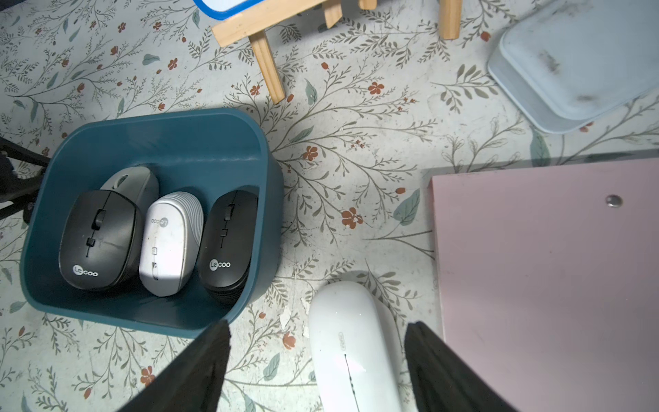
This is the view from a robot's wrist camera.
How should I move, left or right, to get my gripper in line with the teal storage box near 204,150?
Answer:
left
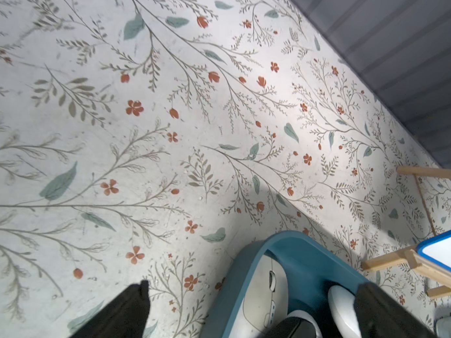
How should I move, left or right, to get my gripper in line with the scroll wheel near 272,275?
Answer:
right
